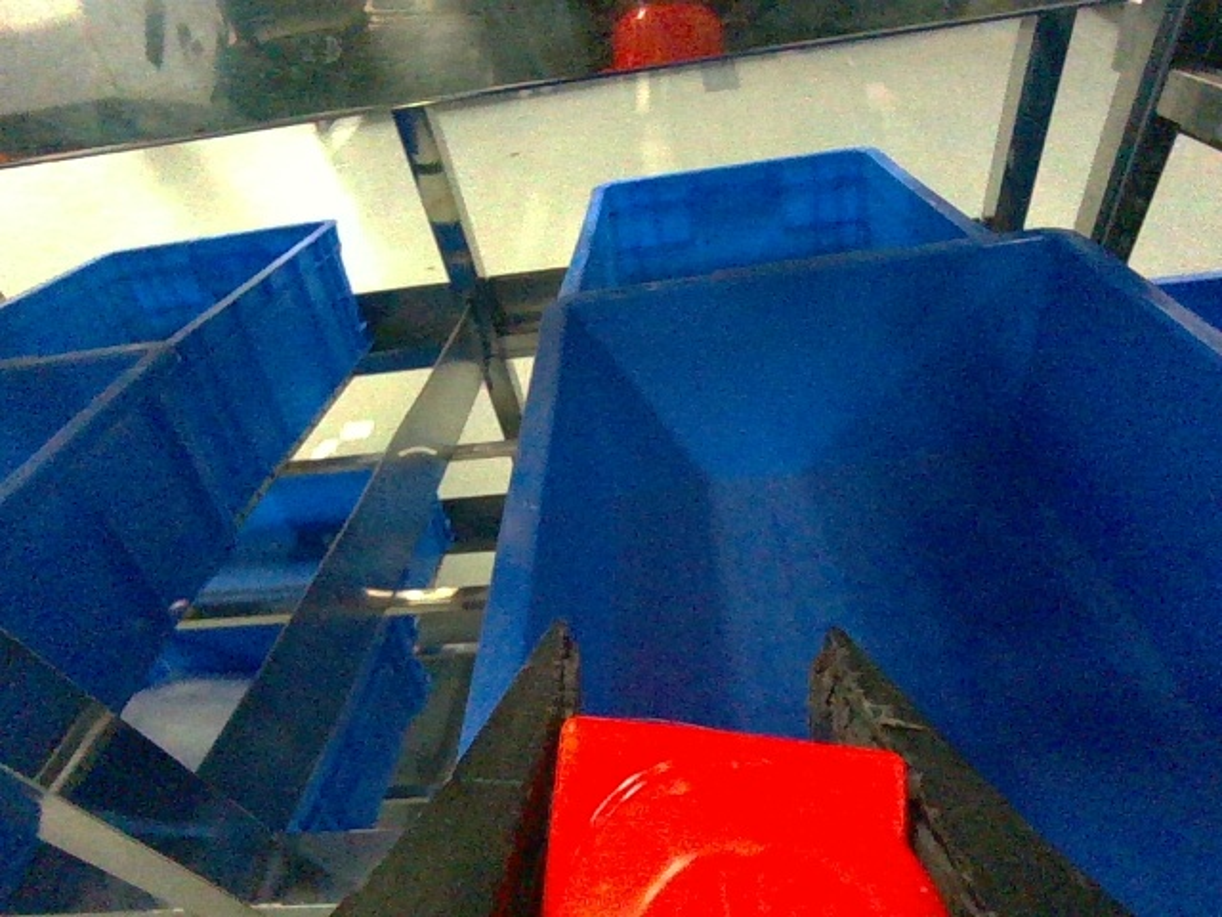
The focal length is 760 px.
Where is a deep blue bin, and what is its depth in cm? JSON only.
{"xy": [684, 224], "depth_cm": 91.4}
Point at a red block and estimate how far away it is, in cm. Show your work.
Pixel: (676, 820)
Opposite edges: (552, 816), (905, 816)
Span in pixels = 905 − 552 = 353 px
True span ≈ 3.1 cm
Depth = focal length × true span / span in pixels = 760 × 3.1 / 353 = 6.7 cm
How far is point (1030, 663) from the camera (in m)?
0.44
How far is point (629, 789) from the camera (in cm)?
6.6
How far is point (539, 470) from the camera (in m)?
0.36
